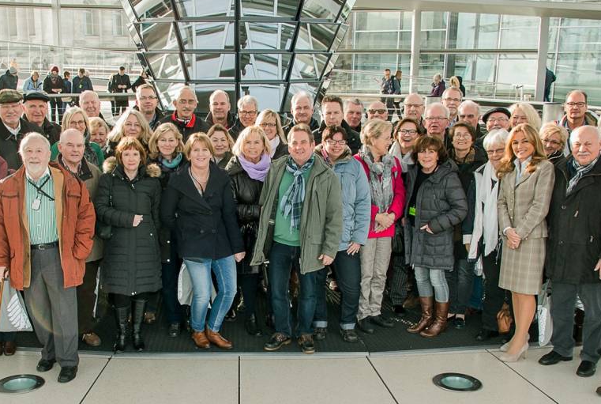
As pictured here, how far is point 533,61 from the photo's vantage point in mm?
26137

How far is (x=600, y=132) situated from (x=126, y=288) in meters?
3.88

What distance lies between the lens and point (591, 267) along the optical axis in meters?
4.87

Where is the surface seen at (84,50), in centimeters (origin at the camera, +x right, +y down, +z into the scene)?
(-627, -438, 1848)

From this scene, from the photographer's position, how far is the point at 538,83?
2553 cm

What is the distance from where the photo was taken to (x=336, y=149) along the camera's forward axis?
5.48 meters

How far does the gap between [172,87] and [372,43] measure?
19.1 meters

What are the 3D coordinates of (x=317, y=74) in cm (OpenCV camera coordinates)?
(29, -220, 1134)

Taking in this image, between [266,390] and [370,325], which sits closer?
[266,390]

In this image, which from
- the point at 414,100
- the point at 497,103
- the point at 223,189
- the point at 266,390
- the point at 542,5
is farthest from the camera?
the point at 542,5

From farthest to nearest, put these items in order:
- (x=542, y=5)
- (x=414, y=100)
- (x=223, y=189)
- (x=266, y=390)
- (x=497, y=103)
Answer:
(x=542, y=5) → (x=497, y=103) → (x=414, y=100) → (x=223, y=189) → (x=266, y=390)

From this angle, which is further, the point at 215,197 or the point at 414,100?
the point at 414,100

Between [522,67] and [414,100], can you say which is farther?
[522,67]

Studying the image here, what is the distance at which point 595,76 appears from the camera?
25.9m

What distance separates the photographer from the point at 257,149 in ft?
17.8

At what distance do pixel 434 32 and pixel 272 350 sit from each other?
2472cm

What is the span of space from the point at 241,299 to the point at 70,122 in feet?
7.87

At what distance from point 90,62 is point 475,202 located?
15.8 metres

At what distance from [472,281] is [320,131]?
8.29 ft

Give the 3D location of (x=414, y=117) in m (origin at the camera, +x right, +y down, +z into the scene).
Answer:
(1.22, -0.90, 7.05)

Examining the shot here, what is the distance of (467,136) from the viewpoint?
593cm

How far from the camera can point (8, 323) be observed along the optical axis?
486 centimetres

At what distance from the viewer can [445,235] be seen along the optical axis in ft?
18.6
